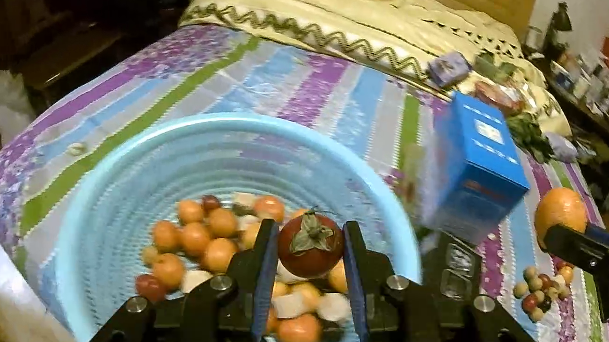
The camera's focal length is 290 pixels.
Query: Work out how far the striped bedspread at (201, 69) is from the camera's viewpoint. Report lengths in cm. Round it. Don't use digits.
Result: sixty-one centimetres
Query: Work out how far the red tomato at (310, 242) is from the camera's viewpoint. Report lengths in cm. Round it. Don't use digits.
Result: eleven centimetres
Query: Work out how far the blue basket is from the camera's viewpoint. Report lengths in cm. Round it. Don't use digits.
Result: thirty-seven centimetres
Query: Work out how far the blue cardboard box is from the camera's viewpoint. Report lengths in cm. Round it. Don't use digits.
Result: twenty-four centimetres
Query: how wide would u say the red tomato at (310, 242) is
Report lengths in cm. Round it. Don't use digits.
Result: three centimetres
